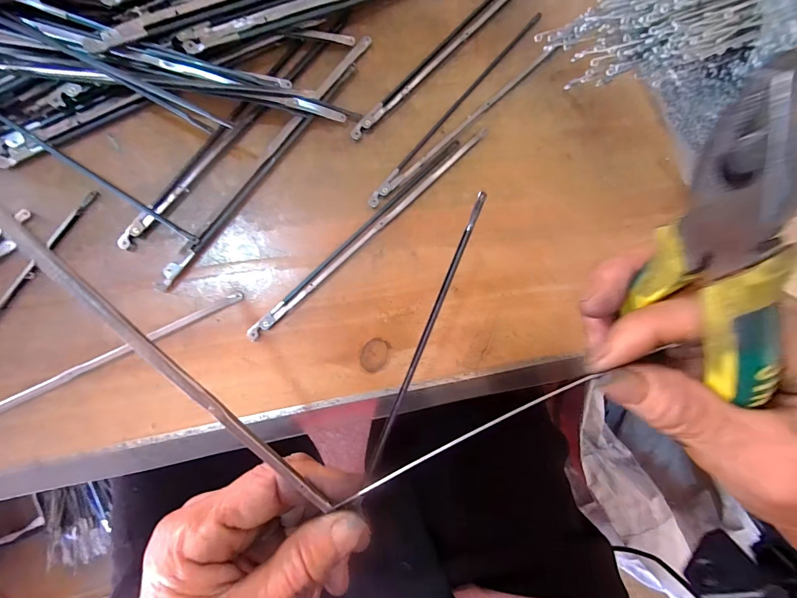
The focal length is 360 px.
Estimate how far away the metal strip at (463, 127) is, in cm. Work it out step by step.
Opposite edges: (368, 203), (556, 47)
Actual size ≈ 15.3 cm
Size in pixels = √((556 − 368)² + (203 − 47)²) = 244 px
Depth = focal length × actual size / size in pixels = 360 × 15.3 / 244 = 22.6 cm
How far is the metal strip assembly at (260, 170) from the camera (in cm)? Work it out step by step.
Opposite edges: (371, 37), (161, 287)
Actual size ≈ 19.0 cm
Size in pixels = √((371 − 161)² + (287 − 37)²) = 326 px
Depth = focal length × actual size / size in pixels = 360 × 19.0 / 326 = 21.0 cm
